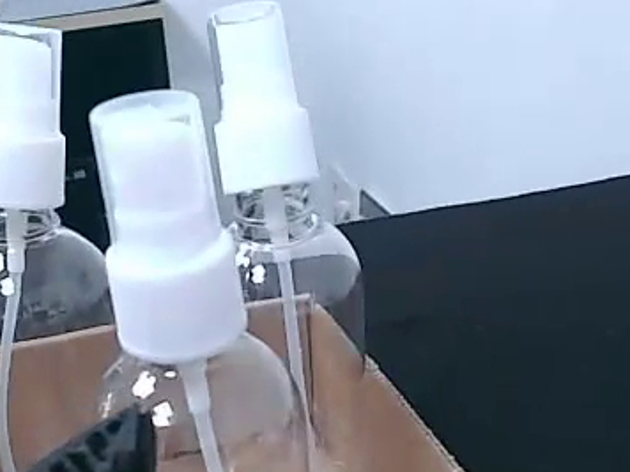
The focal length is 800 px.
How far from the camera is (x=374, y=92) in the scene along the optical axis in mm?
1085

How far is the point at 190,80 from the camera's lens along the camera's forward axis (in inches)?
61.79

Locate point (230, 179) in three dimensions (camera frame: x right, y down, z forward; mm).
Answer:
(-20, -14, 193)

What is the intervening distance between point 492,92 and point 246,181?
691 millimetres

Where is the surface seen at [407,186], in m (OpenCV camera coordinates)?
(0.118, -0.063, 1.063)

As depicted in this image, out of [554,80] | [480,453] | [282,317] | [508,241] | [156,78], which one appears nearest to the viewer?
[282,317]

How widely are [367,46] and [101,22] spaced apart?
2.030 feet

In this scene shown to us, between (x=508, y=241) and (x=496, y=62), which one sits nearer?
(x=508, y=241)

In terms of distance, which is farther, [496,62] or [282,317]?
[496,62]

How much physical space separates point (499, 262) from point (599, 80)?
1.328 ft

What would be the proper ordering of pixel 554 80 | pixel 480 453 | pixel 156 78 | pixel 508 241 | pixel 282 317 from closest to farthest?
pixel 282 317, pixel 480 453, pixel 508 241, pixel 554 80, pixel 156 78

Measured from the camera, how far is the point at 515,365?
0.291 m

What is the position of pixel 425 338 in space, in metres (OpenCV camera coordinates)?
(0.042, 0.039, 0.309)

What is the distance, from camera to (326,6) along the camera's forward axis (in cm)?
116.1

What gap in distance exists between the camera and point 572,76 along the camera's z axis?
733 mm

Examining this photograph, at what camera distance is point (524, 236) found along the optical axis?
0.373 meters

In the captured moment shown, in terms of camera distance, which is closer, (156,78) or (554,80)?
(554,80)

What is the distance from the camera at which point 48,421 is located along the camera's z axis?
22.1cm

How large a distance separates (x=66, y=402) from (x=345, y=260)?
89mm

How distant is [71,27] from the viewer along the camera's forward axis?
1.457 meters

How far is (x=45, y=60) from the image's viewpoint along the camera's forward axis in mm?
190

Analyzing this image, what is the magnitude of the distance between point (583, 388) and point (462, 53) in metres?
0.648

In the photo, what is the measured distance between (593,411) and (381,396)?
95mm
